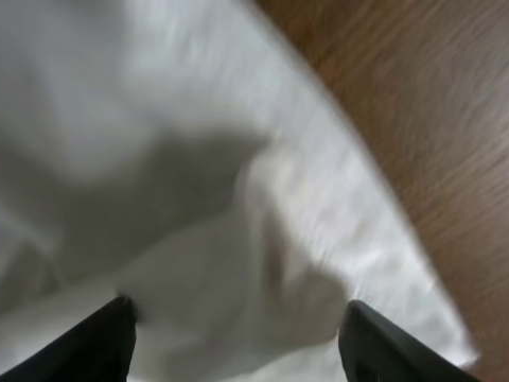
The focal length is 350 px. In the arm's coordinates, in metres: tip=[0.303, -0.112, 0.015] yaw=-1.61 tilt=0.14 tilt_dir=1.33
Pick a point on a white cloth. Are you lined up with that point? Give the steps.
White cloth: pixel (92, 110)
Where the gripper would land: (243, 279)
Gap right in the image ≈ -0.045 m
Gap up in the image ≈ 0.051 m
Image right, in the arm's axes = (cos(yaw), sin(yaw)) = (cos(-1.61), sin(-1.61)) = (-0.039, -0.999)
Image up, in the arm's axes = (-sin(yaw), cos(yaw)) = (0.999, -0.039)
Move = gap right × image right + gap up × image up = -0.045 × (-0.039, -0.999) + 0.051 × (0.999, -0.039) = (0.053, 0.043) m
New position = tip + move = (0.303, -0.112) + (0.053, 0.043) = (0.356, -0.069) m
Distance to move = √(0.053² + 0.043²) = 0.068 m
Lined up (within 0.02 m)? 0.068 ≥ 0.02, so no
